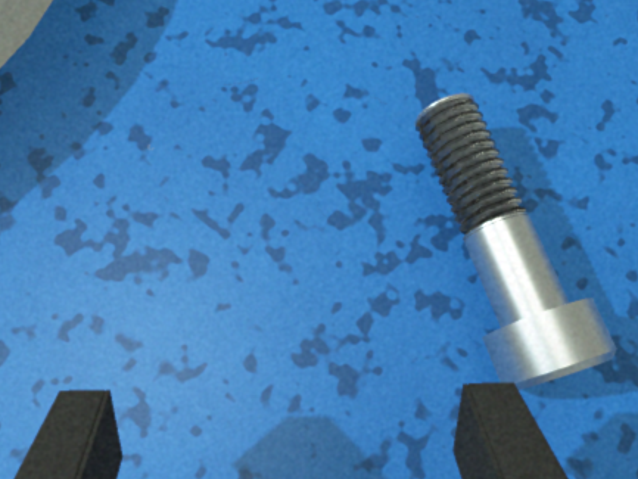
Query: Depth reading at the bolt near (509, 254)?
A: 14.5cm
B: 31.4cm
Result: A
Query: Could you tell me how far apart the bolt near (509, 254) and the point at (554, 279) really are?
Result: 1.1cm
Query: How far apart, point to point, are the point at (463, 266) and the point at (298, 288)?
A: 4.1cm
B: 6.0cm
C: 2.9cm
D: 8.6cm
Result: A
Query: Find the depth of the point at (270, 137).
A: 6.8cm
B: 17.0cm
C: 10.8cm
Result: B
Query: Looking at this photo, is the point at (554, 279) farther from the camera than the point at (453, 92)?
A: No
B: Yes
Result: A
Query: How much is the distance from the point at (453, 92) to the point at (270, 137)?
A: 8.2cm
B: 5.2cm
Result: B
Query: So how far away from us is the point at (298, 288) in this picture?
A: 3.6cm
B: 15.8cm
C: 7.6cm
Result: B
Query: Tell me how far into the scene the point at (463, 266) sits, measured from the camera.
A: 4.2cm
B: 16.4cm
C: 8.3cm
D: 32.2cm
Result: B
